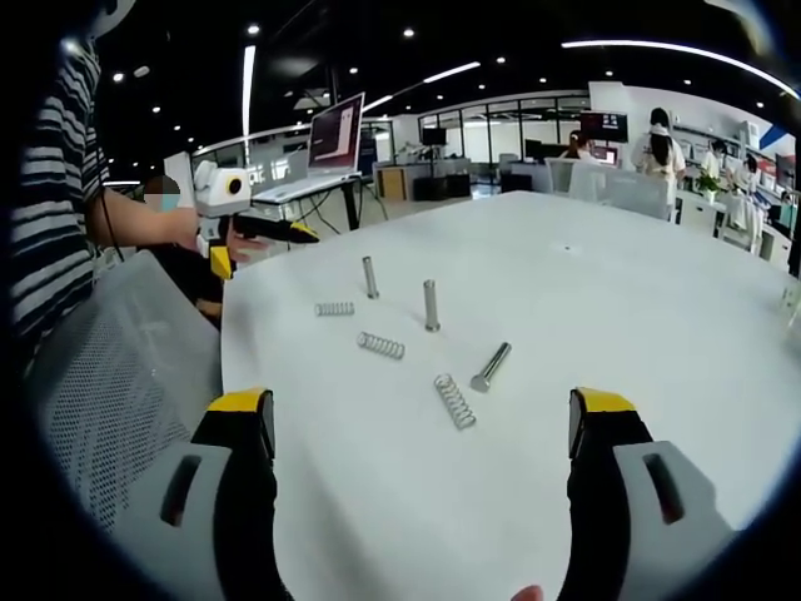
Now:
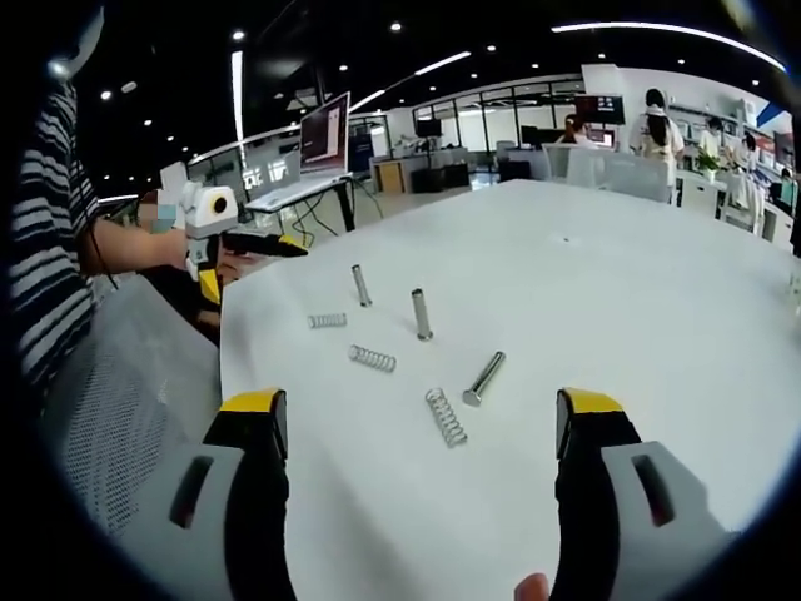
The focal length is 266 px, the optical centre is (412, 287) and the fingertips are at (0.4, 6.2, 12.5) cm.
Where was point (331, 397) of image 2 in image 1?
[338, 380]
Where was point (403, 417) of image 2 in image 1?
[412, 401]
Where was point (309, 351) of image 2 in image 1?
[316, 337]
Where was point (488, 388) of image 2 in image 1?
[495, 375]
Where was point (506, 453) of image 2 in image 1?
[513, 437]
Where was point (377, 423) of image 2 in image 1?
[386, 406]
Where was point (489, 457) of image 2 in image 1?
[496, 443]
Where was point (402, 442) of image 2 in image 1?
[411, 424]
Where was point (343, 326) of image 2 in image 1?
[350, 315]
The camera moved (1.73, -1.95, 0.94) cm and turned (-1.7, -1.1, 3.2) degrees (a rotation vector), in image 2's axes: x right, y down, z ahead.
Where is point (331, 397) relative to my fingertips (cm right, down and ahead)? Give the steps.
Match in image 1: (338, 380)
Lens distortion: too large to triangulate
Estimated depth ~ 23.3 cm
Right of the camera ~ -7.9 cm
Down from the camera ~ 10.7 cm
From the fingertips = (right, down, depth) - fingertips = (-7.9, 10.7, 23.3) - (0.4, 6.2, 12.5) = (-8.3, 4.5, 10.8) cm
If I closed now, would that point be between the fingertips? no
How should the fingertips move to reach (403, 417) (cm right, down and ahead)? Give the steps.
Match in image 1: (412, 401)
Lens distortion: too large to triangulate
Estimated depth ~ 20.5 cm
Right of the camera ~ -0.7 cm
Down from the camera ~ 11.0 cm
From the fingertips = (right, down, depth) - fingertips = (-0.7, 11.0, 20.5) - (0.4, 6.2, 12.5) = (-1.1, 4.8, 8.0) cm
If I closed now, would that point be between the fingertips? no
